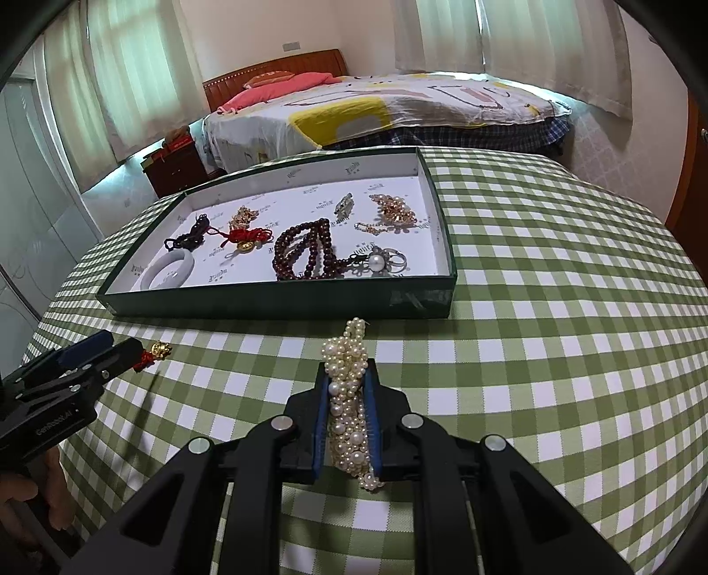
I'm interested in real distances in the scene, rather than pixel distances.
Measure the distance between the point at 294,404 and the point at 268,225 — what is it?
0.22 metres

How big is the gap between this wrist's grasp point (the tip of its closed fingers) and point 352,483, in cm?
5.1

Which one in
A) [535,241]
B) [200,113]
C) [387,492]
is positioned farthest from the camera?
[200,113]

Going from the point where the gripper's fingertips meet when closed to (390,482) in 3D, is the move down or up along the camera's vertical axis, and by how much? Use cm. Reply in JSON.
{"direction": "down", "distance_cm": 4.3}

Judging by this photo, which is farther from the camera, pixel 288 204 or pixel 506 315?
pixel 288 204

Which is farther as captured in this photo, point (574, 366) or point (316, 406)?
point (574, 366)

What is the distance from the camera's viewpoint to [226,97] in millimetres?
1670

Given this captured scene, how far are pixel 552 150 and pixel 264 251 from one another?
62.49 inches

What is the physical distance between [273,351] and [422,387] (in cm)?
9.0

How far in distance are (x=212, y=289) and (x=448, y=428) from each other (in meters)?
0.15

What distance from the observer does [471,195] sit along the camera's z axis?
0.24m

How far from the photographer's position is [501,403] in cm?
11.4

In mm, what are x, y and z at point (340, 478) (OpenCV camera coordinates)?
(-2, 80, 107)

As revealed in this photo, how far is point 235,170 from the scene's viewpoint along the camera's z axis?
111.9cm

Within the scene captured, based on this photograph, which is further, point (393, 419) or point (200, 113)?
point (200, 113)

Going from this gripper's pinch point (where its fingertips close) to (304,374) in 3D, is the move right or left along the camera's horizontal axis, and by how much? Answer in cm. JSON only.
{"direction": "left", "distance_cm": 2.3}

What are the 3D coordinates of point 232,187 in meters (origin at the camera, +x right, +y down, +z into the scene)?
(-0.152, -0.159, 0.323)

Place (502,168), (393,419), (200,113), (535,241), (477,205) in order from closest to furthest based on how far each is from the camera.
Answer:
(393,419), (535,241), (477,205), (502,168), (200,113)

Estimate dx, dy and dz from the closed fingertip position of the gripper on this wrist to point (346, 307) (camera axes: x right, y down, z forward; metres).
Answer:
(0.000, -0.035, 0.026)

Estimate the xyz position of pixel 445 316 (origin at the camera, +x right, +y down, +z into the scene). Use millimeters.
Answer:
(59, 7, 151)

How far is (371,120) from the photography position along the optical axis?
476 millimetres

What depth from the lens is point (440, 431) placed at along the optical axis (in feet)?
0.23

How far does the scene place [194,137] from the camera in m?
1.73

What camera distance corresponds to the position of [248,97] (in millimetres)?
1486

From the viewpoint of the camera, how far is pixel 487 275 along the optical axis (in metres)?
0.17

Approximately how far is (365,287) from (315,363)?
51 millimetres

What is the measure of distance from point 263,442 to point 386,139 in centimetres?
61.2
